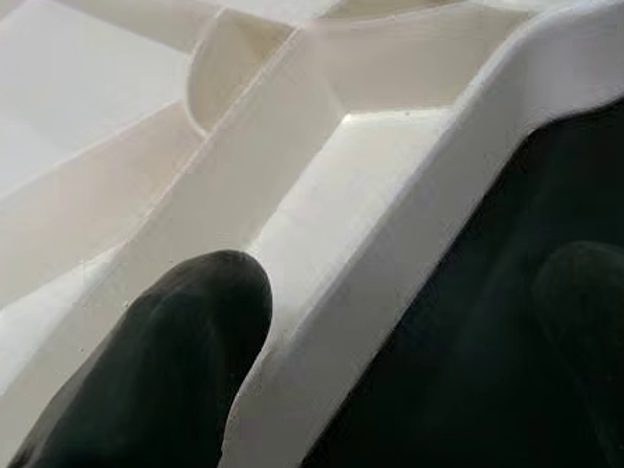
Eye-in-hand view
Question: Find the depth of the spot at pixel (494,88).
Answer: Approx. 11.1 centimeters

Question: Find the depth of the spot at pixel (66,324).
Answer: Approx. 13.2 centimeters

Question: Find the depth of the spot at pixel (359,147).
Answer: Approx. 15.4 centimeters

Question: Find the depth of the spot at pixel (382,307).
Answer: Approx. 11.3 centimeters

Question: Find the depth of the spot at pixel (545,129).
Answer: Approx. 13.6 centimeters

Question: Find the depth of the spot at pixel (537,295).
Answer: Approx. 9.9 centimeters

